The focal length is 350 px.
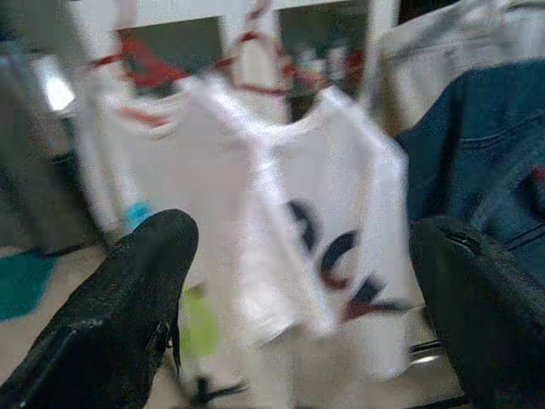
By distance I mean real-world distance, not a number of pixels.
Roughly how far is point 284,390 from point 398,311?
0.735 ft

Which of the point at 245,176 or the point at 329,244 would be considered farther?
the point at 329,244

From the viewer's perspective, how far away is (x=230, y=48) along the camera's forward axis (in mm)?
839

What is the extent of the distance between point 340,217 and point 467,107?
0.539 ft

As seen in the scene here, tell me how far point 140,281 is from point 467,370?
7.0 centimetres

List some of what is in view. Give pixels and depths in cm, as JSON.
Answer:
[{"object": "white printed shirt", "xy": [315, 229], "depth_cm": 41.3}]

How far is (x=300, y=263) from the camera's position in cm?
32.2

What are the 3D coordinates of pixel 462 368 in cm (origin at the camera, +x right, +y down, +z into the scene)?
(4.0, 3.5, 7.5)

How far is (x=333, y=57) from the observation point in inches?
36.82

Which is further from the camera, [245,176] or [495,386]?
[245,176]

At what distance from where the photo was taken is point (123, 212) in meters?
0.484

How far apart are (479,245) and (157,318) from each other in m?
0.072

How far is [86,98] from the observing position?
0.428 metres

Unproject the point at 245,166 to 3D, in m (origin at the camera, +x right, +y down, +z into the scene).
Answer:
(-0.027, -0.032, 0.300)

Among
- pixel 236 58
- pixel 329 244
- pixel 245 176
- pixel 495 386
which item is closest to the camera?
pixel 495 386

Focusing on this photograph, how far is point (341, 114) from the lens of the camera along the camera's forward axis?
34.3 cm

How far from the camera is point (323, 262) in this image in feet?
1.389

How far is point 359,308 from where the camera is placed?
41.1 cm
